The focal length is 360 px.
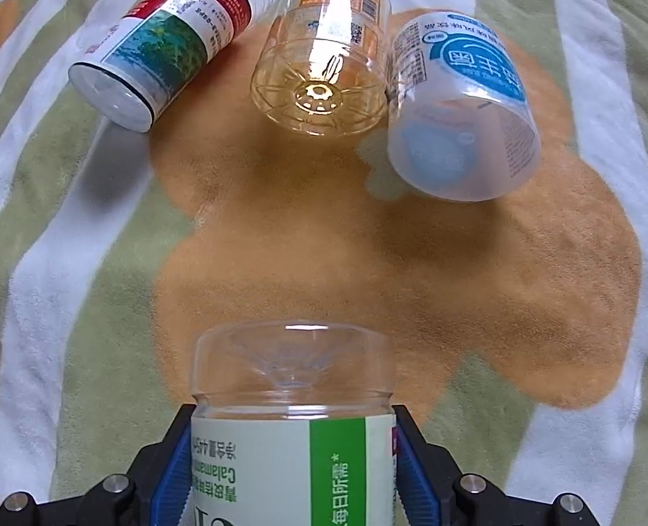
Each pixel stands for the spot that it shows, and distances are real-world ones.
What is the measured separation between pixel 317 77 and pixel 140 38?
3.48 inches

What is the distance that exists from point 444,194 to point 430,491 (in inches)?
4.67

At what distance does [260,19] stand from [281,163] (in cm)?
12.5

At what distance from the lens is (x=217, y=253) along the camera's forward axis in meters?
0.156

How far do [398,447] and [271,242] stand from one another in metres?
0.099

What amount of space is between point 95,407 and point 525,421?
19.4 cm

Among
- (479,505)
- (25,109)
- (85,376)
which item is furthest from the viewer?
(25,109)

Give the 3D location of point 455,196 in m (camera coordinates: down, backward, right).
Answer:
(-0.031, -0.149, 0.058)

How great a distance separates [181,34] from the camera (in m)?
0.143

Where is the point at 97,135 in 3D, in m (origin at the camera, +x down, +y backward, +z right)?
(-0.088, -0.187, -0.139)

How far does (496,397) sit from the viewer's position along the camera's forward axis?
12.9 cm

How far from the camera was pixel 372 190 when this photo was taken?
16.1 cm

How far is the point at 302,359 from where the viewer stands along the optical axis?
0.279 ft

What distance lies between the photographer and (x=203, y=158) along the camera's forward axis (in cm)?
17.4

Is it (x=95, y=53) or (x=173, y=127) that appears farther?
(x=173, y=127)

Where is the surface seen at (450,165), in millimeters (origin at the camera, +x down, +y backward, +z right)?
(-40, -135, 50)

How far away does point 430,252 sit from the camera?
5.81 inches

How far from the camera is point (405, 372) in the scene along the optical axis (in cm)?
13.6

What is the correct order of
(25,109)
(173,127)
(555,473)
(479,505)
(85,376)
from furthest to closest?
(25,109) > (173,127) > (85,376) > (555,473) > (479,505)

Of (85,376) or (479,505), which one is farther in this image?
(85,376)

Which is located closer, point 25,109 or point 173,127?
point 173,127

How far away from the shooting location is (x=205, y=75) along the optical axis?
0.185m

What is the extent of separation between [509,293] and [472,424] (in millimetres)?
56
